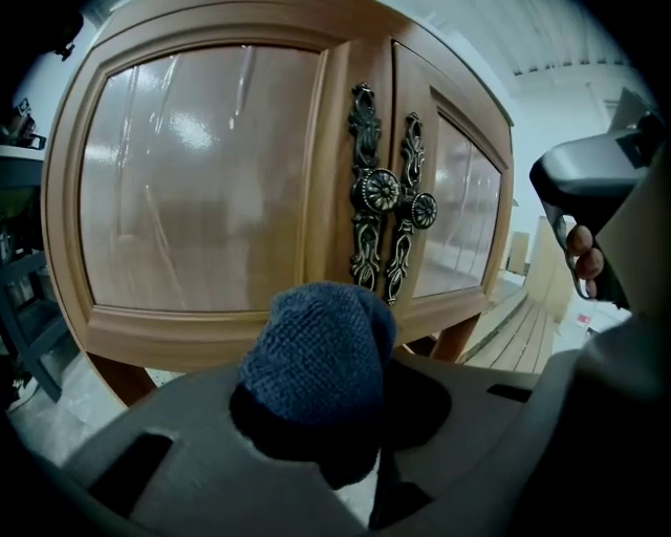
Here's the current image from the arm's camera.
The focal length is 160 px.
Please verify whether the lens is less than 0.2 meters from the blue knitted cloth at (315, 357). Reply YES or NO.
YES
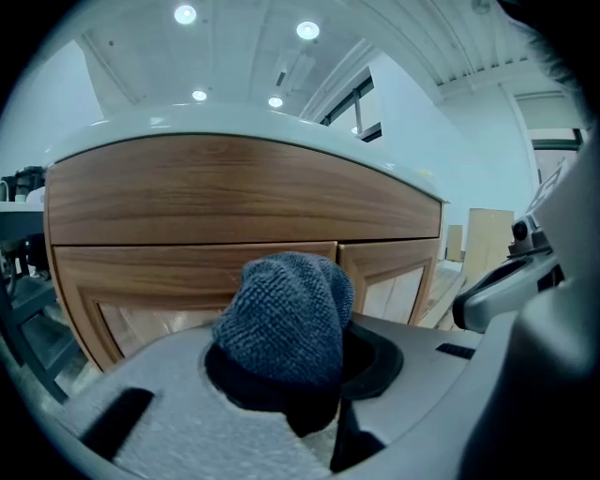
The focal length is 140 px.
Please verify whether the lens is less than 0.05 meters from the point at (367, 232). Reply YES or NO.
NO
